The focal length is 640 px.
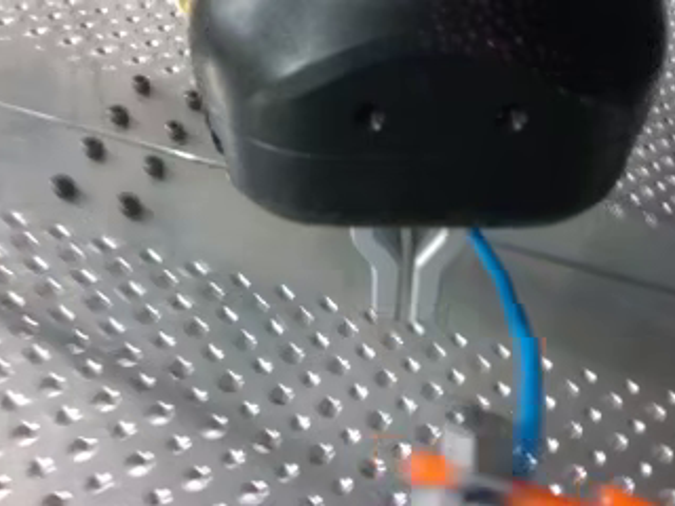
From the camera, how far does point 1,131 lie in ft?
1.054

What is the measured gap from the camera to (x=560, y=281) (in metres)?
0.325

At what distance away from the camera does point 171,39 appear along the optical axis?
40.5cm

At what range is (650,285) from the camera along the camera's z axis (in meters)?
0.335

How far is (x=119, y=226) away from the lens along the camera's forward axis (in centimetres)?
29.3

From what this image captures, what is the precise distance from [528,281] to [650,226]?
0.336 ft

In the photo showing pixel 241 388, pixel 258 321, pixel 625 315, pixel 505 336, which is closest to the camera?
pixel 241 388

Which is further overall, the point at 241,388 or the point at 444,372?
the point at 444,372

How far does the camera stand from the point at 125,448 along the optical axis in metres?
0.226

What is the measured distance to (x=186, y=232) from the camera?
0.981 feet

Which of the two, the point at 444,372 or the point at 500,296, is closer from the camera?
the point at 444,372

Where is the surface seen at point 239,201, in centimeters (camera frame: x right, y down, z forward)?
(-4.9, -2.6, 32.0)

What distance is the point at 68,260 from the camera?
27.6cm

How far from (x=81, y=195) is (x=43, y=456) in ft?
0.421

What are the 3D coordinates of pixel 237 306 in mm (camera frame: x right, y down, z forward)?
(-43, 23, 277)

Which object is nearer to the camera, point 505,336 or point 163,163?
point 505,336

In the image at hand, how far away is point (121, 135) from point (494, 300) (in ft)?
0.677

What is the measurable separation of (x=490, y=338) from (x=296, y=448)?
107mm

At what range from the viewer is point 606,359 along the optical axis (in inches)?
11.63

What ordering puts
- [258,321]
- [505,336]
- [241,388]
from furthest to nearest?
[505,336], [258,321], [241,388]

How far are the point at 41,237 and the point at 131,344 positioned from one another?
0.227ft

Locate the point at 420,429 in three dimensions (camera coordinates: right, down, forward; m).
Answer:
(0.033, 0.070, 0.253)

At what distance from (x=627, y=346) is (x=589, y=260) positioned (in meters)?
0.055
